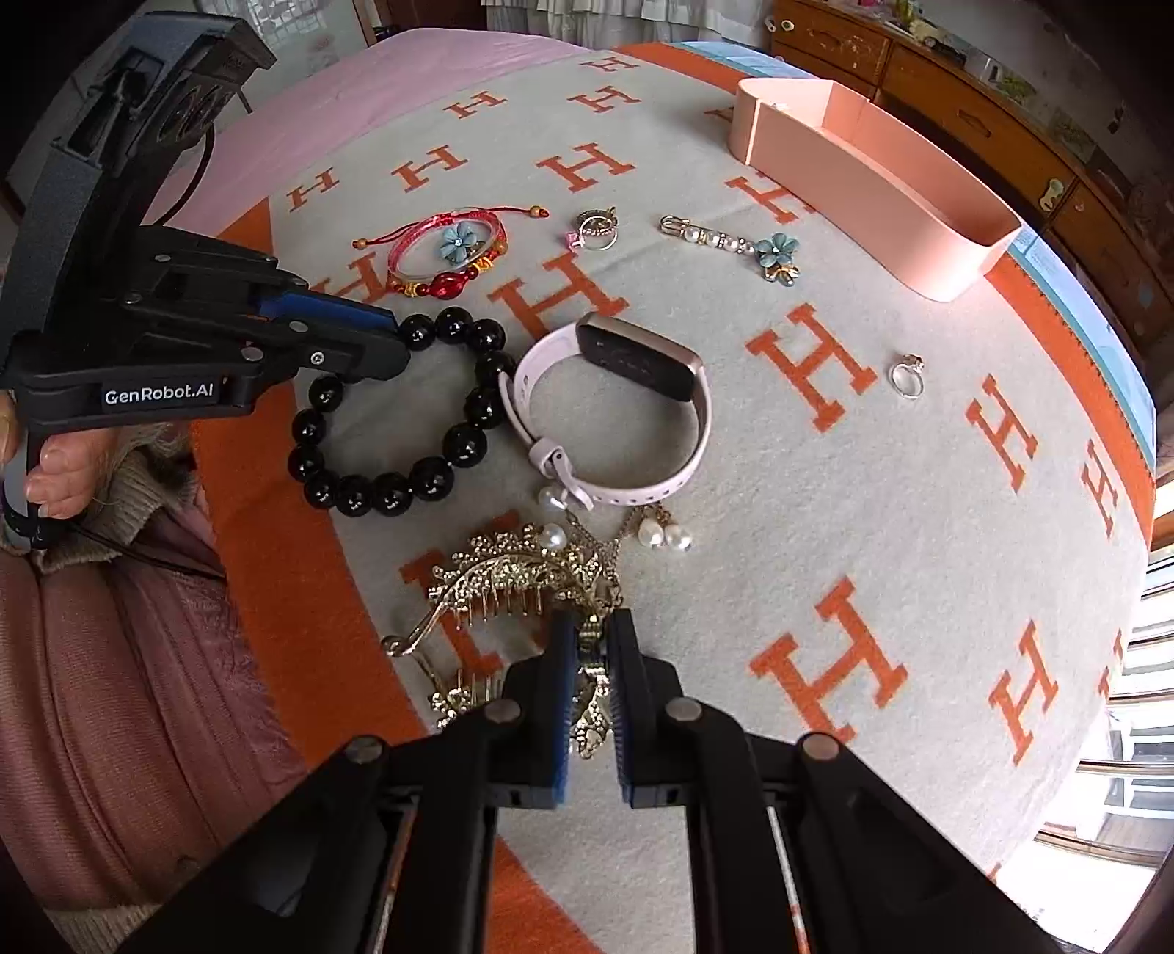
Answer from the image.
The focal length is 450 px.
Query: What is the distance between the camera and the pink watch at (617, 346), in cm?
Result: ~14 cm
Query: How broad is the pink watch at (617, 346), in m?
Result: ~0.06 m
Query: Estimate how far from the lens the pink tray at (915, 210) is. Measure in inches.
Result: ~5 in
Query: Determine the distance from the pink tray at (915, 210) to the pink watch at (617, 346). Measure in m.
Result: ~0.17 m
